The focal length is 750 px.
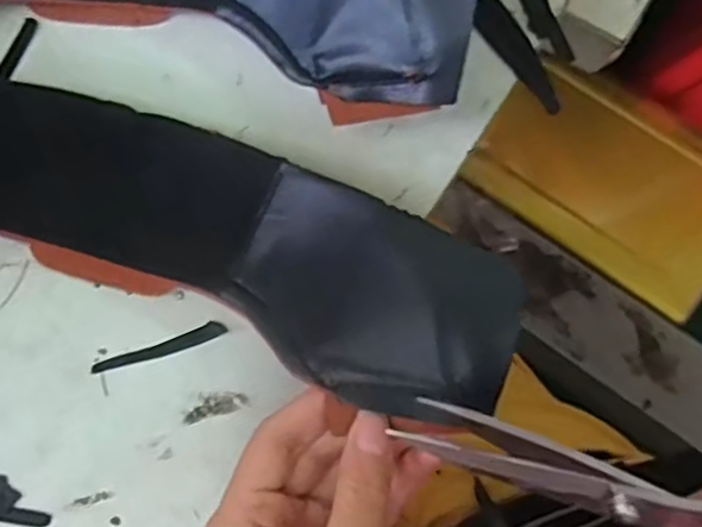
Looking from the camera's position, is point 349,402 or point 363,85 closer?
point 349,402

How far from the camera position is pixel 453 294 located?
268mm

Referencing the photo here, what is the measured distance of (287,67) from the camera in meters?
0.32

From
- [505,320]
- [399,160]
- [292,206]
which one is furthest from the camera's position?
[399,160]

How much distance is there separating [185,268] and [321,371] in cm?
8.3

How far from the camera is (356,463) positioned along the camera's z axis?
25.9 centimetres

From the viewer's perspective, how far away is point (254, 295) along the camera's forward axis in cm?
29.8

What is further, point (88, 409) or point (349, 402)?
point (88, 409)

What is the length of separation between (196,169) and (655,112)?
2.613 feet

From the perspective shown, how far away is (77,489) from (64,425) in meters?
0.03

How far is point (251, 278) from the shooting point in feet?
0.99

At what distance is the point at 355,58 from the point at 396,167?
0.06m

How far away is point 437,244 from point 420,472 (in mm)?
85

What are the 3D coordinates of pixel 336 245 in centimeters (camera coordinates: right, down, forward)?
(-0.7, -0.7, 28.8)

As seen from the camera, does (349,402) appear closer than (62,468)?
Yes

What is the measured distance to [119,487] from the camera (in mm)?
309

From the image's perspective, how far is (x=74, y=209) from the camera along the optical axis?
1.056 feet

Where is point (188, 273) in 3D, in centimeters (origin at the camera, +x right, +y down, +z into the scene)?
(-7.0, 0.4, 31.3)

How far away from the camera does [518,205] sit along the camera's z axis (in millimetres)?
929

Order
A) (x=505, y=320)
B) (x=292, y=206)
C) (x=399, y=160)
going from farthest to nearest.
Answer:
(x=399, y=160) → (x=292, y=206) → (x=505, y=320)

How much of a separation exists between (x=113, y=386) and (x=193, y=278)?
0.198 feet

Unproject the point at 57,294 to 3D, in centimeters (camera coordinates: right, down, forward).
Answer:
(-13.2, 1.4, 31.9)

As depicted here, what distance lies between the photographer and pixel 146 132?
31.7cm
